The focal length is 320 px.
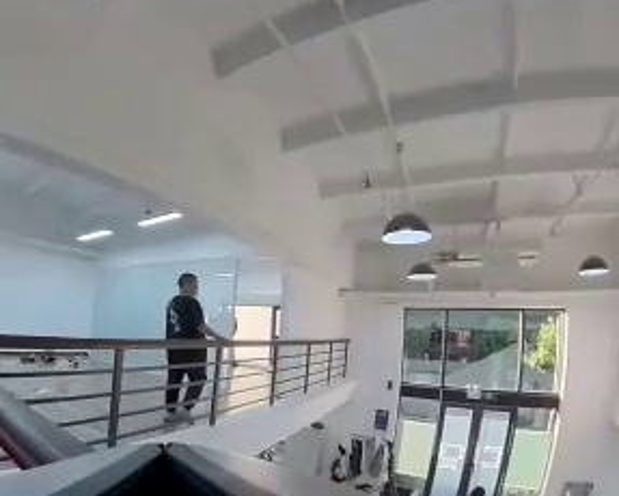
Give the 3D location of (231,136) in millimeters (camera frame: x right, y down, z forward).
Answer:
(-597, -942, 2691)

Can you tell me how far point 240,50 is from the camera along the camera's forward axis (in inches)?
92.02

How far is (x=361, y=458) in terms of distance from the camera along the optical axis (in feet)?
16.808

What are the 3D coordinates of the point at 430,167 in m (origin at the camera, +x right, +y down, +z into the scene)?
(1.410, -0.924, 4.015)

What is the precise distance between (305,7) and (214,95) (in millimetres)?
942

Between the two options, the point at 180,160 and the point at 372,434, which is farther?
the point at 372,434

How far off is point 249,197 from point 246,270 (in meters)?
1.739

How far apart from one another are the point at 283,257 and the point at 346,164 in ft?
4.386

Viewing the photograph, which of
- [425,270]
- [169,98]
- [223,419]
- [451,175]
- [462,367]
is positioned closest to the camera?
[169,98]

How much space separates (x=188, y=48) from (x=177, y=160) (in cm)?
91.9

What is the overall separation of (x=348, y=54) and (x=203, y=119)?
1.213 meters

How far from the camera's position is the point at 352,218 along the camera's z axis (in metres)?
5.343

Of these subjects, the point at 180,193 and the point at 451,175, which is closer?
the point at 180,193

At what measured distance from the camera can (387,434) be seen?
531.0cm

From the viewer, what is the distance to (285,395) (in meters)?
3.684

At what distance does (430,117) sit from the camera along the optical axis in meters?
2.973

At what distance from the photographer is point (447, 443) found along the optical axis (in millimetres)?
5146

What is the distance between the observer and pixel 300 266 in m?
4.006

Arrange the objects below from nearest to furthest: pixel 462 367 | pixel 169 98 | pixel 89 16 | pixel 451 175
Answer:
1. pixel 89 16
2. pixel 169 98
3. pixel 451 175
4. pixel 462 367

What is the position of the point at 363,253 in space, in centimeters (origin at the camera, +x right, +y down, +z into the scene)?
(94.7, 8.8, 611.1)

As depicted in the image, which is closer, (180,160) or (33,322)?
(180,160)

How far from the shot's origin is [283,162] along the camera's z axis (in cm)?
355.1

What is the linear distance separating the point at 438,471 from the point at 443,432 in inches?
25.73
